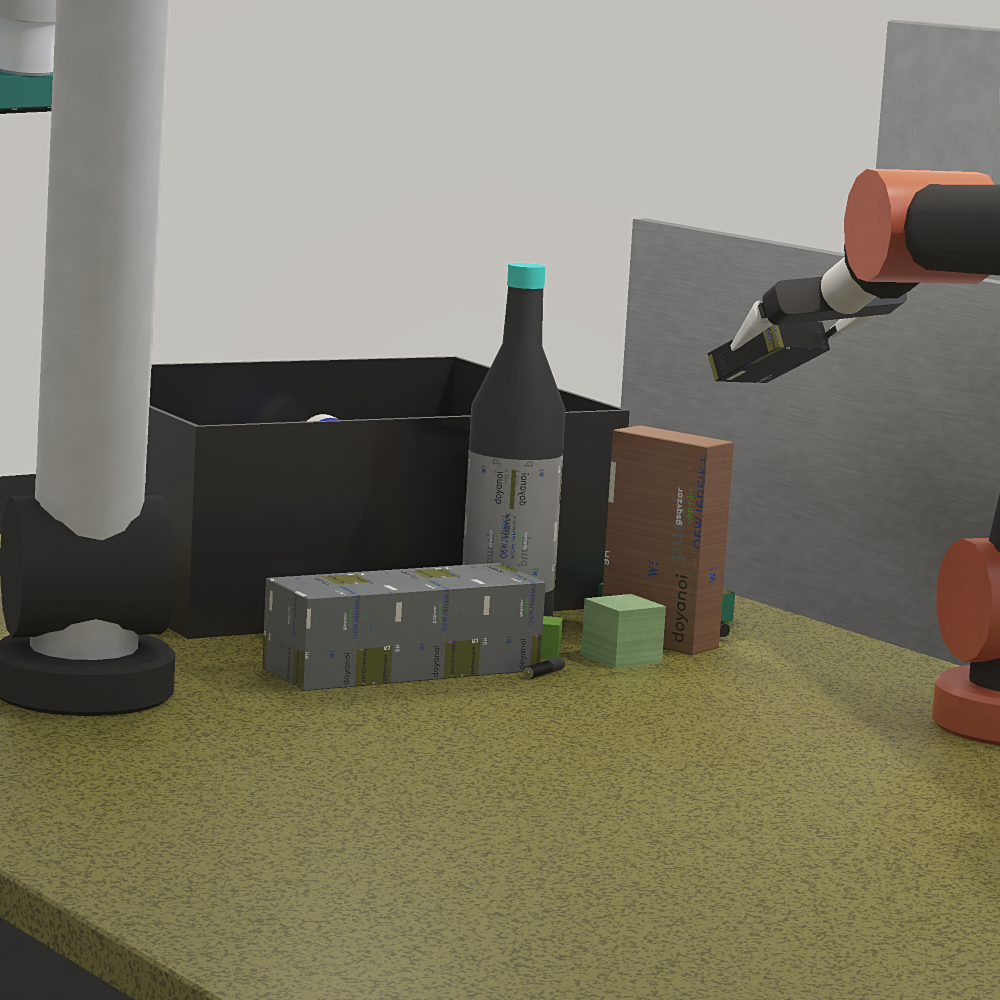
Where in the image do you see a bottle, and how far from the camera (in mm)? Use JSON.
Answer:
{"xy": [517, 445], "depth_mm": 2399}

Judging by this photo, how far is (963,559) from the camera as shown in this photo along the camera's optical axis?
222.4 cm

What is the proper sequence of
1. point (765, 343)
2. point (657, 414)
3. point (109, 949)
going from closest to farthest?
point (109, 949)
point (765, 343)
point (657, 414)

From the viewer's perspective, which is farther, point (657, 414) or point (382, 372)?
point (657, 414)

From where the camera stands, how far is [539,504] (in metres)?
2.414

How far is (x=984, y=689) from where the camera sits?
222.5cm

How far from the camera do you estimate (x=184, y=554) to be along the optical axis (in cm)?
238.0

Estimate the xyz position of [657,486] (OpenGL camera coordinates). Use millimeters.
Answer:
(126, 11, -2426)

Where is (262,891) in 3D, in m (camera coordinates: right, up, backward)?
(-0.140, -0.231, -1.785)

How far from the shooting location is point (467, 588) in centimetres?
229.9

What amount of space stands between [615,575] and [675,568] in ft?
0.198

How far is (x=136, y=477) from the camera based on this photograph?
2150mm

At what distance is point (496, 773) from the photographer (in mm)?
2059

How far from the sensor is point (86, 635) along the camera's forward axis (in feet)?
7.073

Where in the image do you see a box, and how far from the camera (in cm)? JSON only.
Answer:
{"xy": [670, 529], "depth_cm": 242.3}

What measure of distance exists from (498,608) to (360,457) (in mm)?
196

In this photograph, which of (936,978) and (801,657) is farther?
(801,657)

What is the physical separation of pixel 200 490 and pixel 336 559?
0.451 feet

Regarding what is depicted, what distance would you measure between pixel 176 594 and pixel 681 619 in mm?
404
